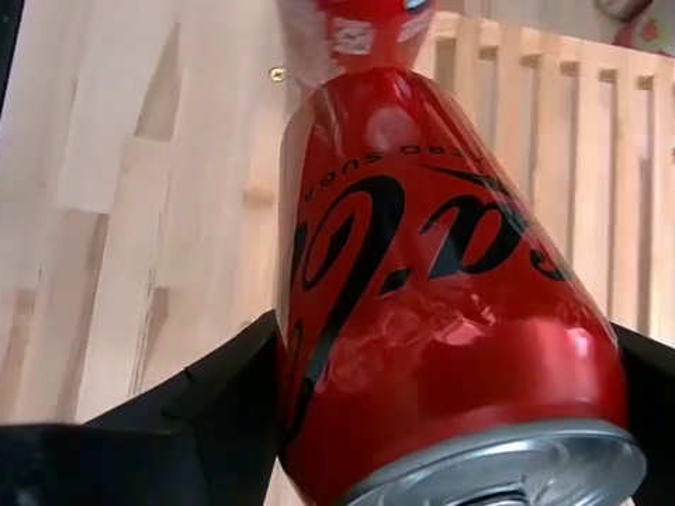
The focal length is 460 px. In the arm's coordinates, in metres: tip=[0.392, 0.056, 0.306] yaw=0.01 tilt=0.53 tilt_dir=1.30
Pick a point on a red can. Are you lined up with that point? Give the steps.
Red can: pixel (431, 297)
Where the gripper would land: (447, 329)
Error right in the picture ≈ -0.013 m
Error up in the picture ≈ 0.005 m
Picture right, in the arm's axes = (cos(yaw), sin(yaw)) = (cos(0.01), sin(0.01)) = (1.000, 0.010)
Picture up, in the arm's axes = (-sin(yaw), cos(yaw)) = (-0.010, 1.000)
Move = error right · picture right + error up · picture up = -0.013 · (1.000, 0.010) + 0.005 · (-0.010, 1.000) = (-0.013, 0.005) m
New position = tip + move = (0.392, 0.056) + (-0.013, 0.005) = (0.379, 0.061) m
Distance to move = √((-0.013)² + 0.005²) = 0.014 m
Lined up (within 0.02 m)? 0.014 < 0.02, so yes
